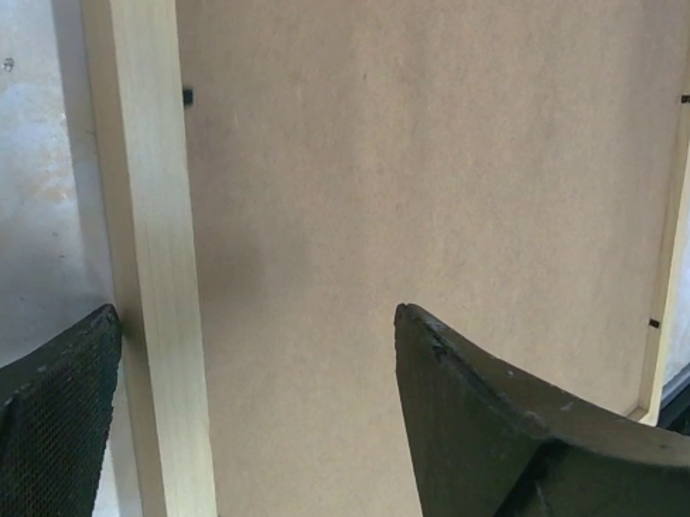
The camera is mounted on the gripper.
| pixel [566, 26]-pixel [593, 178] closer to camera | Pixel [566, 26]. |
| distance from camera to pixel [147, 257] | 14 cm. |
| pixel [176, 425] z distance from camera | 15 cm. |
